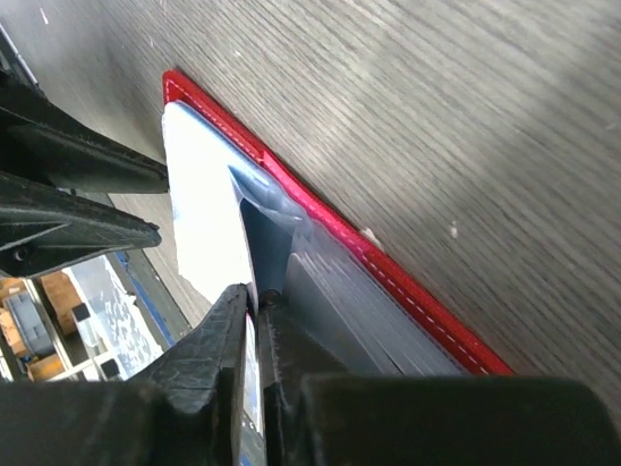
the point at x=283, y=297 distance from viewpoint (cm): 13.7
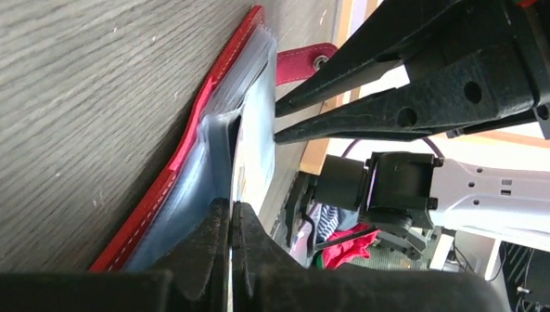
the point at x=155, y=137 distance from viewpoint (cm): 12.0
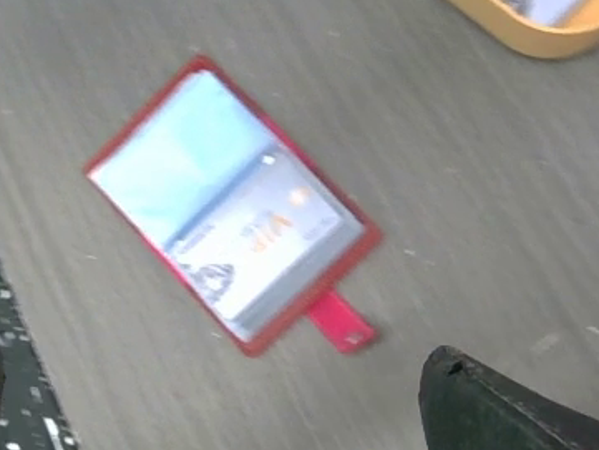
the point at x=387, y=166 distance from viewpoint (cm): 42.0
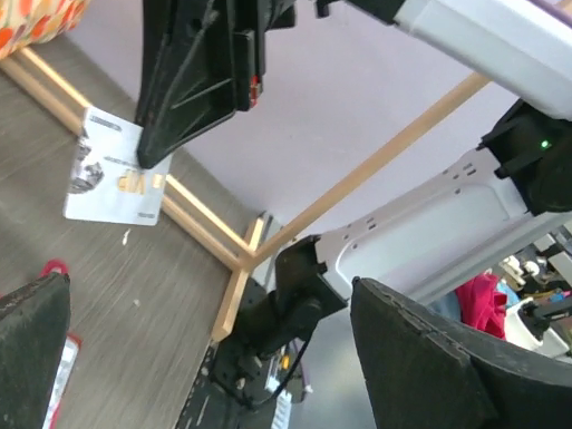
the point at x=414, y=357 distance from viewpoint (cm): 10.4
